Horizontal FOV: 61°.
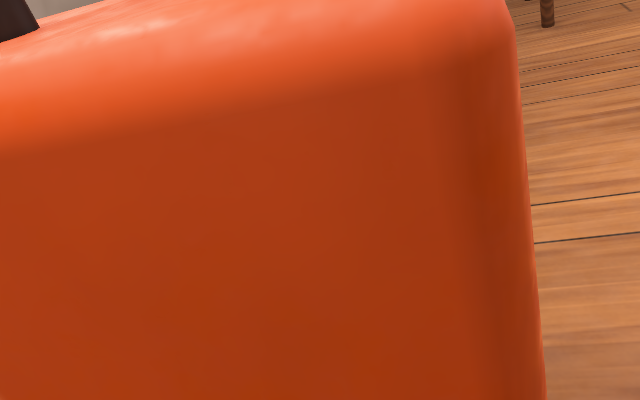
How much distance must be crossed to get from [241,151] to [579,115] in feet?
4.853

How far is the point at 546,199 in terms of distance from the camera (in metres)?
1.241

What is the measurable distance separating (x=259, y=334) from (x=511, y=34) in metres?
0.239

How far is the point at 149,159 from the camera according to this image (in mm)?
303

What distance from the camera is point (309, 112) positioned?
0.271 m

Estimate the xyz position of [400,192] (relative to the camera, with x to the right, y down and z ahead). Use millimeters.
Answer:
(43, -4, 287)

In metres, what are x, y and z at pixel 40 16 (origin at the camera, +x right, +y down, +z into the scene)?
(-1.627, -1.068, 3.161)

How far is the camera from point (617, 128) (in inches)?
55.88

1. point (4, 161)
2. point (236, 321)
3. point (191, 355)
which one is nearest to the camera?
point (4, 161)

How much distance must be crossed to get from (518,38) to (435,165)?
217.0 cm

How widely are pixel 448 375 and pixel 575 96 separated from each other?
4.973ft

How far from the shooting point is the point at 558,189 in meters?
1.261

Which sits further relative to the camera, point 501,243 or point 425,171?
point 501,243

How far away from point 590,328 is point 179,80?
0.862 meters

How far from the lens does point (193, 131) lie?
0.288m

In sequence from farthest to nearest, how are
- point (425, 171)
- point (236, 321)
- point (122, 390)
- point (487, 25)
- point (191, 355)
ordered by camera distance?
point (122, 390) → point (191, 355) → point (236, 321) → point (425, 171) → point (487, 25)

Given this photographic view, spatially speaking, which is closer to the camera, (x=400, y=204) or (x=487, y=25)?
(x=487, y=25)

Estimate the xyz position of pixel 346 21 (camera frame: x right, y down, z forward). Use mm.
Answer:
(12, -84, 256)

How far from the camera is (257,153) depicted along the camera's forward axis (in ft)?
0.947

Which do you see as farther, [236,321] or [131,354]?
[131,354]

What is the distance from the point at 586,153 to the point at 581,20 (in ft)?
3.615

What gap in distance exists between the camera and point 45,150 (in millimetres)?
312

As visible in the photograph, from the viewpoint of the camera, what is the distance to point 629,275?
0.982 meters
